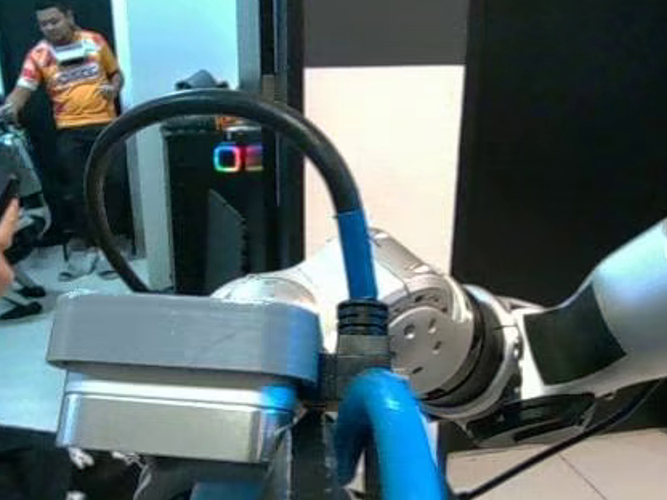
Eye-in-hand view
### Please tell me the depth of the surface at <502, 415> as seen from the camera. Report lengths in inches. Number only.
13.3

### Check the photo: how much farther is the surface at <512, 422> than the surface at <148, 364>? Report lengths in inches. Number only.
8.8

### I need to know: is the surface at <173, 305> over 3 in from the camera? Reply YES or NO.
YES

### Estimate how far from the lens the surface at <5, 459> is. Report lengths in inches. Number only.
32.3

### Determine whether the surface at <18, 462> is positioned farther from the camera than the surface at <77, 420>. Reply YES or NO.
YES

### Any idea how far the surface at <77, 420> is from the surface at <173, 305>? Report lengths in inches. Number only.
1.1

